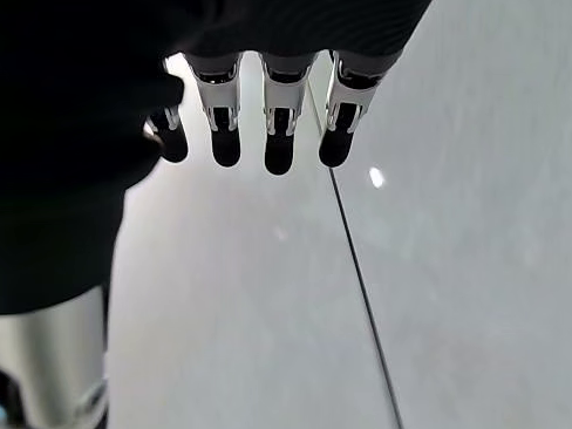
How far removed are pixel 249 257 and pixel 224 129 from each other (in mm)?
408

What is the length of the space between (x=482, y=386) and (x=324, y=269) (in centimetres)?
23.9

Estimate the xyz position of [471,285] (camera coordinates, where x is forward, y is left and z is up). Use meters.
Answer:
(0.467, -0.227, -0.088)

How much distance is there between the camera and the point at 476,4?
60.0cm

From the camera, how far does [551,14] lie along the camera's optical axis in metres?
0.52

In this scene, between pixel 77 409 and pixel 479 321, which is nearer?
pixel 77 409

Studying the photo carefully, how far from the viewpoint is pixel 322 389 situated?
1.538 feet

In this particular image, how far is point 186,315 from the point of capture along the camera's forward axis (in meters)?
0.57

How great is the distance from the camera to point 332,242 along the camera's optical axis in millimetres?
572

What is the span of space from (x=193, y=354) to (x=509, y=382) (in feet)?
1.31

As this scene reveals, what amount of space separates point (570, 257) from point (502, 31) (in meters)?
0.33

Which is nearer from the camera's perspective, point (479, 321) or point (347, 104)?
point (347, 104)

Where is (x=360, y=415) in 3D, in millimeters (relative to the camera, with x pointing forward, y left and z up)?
(439, -89, -242)

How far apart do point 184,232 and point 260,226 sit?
14.0 centimetres

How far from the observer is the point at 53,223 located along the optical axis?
70 mm

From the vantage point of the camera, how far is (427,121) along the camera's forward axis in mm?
587

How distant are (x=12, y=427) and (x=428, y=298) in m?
0.48

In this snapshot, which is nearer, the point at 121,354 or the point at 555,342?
the point at 555,342

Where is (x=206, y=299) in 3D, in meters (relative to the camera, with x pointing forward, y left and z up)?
(0.575, 0.127, -0.136)

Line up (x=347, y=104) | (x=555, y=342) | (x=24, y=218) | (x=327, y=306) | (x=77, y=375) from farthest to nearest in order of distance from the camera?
(x=327, y=306) → (x=555, y=342) → (x=347, y=104) → (x=77, y=375) → (x=24, y=218)

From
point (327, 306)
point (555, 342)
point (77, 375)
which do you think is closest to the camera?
point (77, 375)

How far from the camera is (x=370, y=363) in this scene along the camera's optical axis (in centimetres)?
47.1

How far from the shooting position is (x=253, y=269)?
584 mm
